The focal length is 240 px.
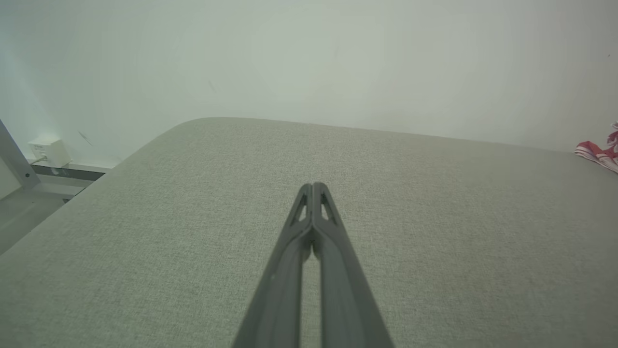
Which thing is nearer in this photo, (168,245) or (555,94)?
(168,245)

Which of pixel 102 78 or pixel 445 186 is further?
pixel 102 78

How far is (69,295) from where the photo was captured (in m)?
0.17

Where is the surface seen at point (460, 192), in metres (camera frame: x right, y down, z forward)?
(0.188, 0.030, 0.289)

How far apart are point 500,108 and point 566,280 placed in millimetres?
520

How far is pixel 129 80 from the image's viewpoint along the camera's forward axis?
0.61 meters

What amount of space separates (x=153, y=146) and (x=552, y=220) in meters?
0.56

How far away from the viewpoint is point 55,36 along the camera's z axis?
0.56m

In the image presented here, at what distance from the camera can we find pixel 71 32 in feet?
1.84

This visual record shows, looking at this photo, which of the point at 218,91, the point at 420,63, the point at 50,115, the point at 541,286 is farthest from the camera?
the point at 50,115

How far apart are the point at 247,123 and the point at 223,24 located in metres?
0.27

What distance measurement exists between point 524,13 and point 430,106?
0.26 metres

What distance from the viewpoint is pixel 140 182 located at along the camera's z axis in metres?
0.29

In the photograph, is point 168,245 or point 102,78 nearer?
point 168,245

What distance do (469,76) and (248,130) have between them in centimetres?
52.6

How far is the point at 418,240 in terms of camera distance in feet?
0.74

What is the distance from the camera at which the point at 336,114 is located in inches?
24.43

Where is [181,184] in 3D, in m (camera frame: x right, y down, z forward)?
(-0.155, 0.020, 0.286)

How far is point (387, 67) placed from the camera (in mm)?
553

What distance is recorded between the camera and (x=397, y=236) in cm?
23.0

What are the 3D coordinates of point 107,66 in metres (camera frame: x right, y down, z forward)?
(-0.529, -0.267, 0.598)

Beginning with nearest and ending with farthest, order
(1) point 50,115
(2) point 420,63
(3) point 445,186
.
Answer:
(3) point 445,186 < (2) point 420,63 < (1) point 50,115

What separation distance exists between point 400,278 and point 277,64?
0.53 m
